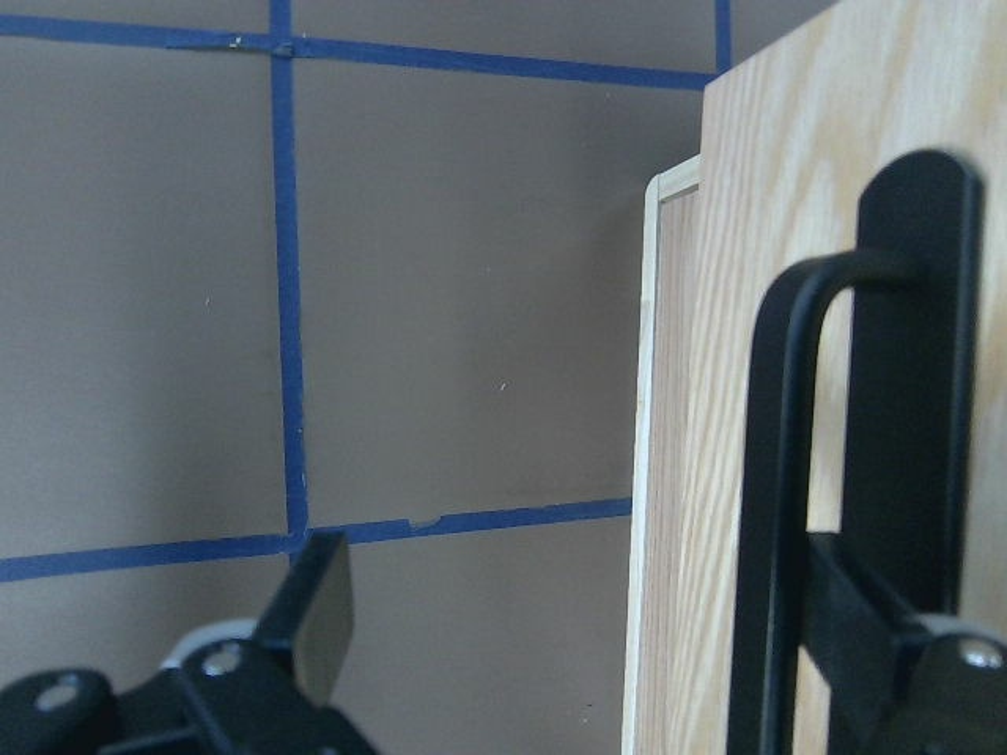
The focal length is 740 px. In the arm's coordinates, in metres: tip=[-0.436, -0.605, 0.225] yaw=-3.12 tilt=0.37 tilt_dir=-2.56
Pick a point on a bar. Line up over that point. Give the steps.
Bar: at (771, 552)
Spot straight below the gripper: (414, 448)
Gap right in the image ≈ 0.027 m
Gap up in the image ≈ 0.005 m (as if seen from straight overhead; perspective puts the point's pixel below the landing spot)
Image right, in the arm's axes = (cos(yaw), sin(yaw)) = (cos(-3.12), sin(-3.12)) = (-1.000, -0.022)
Image up, in the arm's axes = (-sin(yaw), cos(yaw)) = (0.022, -1.000)
Move = gap right × image right + gap up × image up = 0.027 × (-1.000, -0.022) + 0.005 × (0.022, -1.000) = (-0.027, -0.006) m
Goal = tip + move = (-0.436, -0.605) + (-0.027, -0.006) = (-0.463, -0.611) m
Length of the move = √((-0.027)² + (-0.006)²) = 0.028 m
Lined up before moving (within 0.02 m)? 0.028 ≥ 0.02, so no
